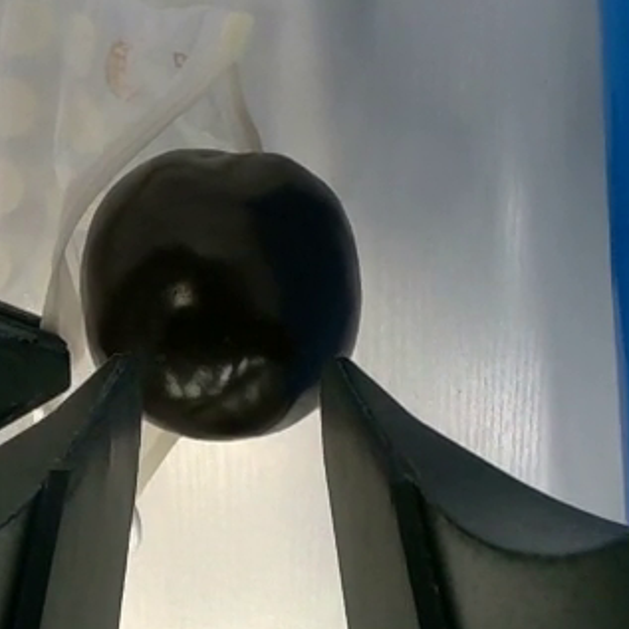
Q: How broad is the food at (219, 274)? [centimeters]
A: roughly 6.0cm
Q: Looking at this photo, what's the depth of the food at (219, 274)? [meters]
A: roughly 0.154m
